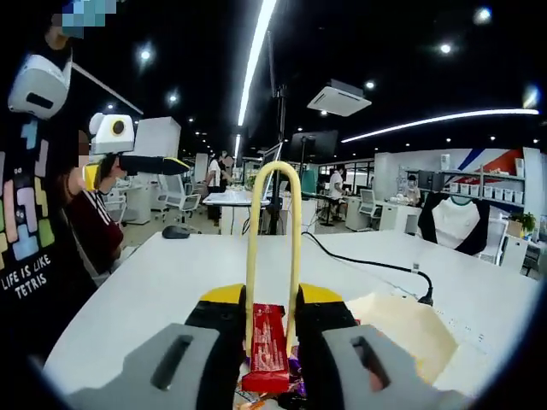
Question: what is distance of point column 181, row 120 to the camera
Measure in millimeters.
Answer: 4376 millimeters

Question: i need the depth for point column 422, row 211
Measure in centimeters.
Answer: 75.5 centimeters

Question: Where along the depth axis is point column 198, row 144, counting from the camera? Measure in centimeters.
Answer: 536.8 centimeters

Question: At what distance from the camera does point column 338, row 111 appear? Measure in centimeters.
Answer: 296.6 centimeters

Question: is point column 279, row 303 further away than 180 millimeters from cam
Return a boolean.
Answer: true

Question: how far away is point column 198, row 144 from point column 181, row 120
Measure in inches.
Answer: 44.2 inches

